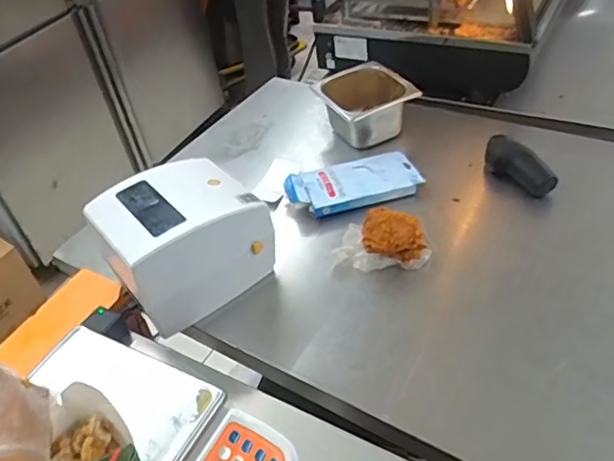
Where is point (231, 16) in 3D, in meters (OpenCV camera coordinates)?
(-0.342, -0.972, 2.499)

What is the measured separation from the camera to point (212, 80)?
2.759 metres

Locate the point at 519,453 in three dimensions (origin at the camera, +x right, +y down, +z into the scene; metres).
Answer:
(0.240, 0.252, 0.626)

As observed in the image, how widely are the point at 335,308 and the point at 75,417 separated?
39.7cm

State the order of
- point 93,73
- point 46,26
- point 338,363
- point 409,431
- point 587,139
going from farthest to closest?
point 93,73 > point 46,26 > point 587,139 > point 338,363 > point 409,431

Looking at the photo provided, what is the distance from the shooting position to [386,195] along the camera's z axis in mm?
970

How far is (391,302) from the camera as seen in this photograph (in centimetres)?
81.2

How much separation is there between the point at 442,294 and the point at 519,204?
244mm

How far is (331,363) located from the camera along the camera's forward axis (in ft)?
2.426

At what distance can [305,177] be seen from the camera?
100.7cm

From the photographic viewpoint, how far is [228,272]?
82.5 centimetres

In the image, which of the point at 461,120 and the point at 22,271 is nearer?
the point at 461,120

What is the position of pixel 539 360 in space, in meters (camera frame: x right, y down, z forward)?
(0.300, 0.168, 0.715)

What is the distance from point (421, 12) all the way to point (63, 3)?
1.367 metres

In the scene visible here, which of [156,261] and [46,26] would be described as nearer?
[156,261]

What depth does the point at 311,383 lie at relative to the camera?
28.47 inches

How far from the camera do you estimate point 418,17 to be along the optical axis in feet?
3.891

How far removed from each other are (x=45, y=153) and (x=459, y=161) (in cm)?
152.2

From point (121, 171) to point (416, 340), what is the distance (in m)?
1.798

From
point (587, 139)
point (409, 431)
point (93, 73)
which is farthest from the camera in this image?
point (93, 73)

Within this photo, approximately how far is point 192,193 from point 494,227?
49.3 cm

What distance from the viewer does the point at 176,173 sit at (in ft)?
2.748

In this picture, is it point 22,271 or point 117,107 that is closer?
point 22,271
